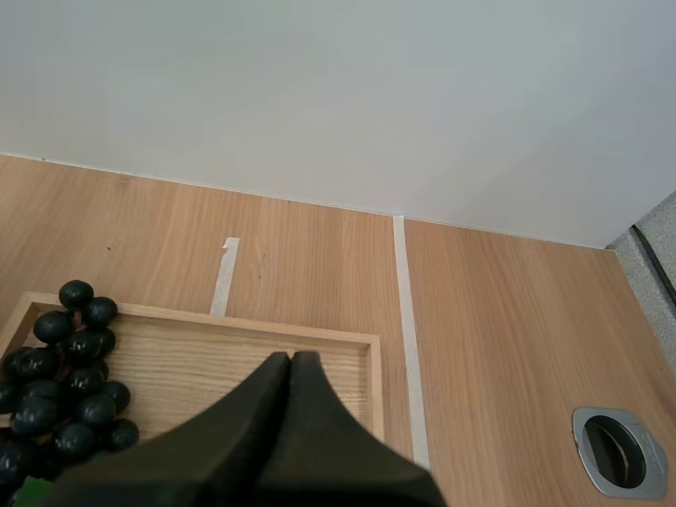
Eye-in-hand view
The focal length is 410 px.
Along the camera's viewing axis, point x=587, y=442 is 33.5 cm out.
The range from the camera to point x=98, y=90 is 32.5 cm.
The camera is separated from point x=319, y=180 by 40.0 cm.
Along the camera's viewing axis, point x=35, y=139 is 36.6 cm out.
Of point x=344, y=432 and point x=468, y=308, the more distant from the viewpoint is point x=468, y=308.
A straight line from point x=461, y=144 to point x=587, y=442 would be 27.3 cm long.
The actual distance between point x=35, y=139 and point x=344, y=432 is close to 42.7 cm.
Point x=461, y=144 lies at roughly 36.3 cm from the camera.
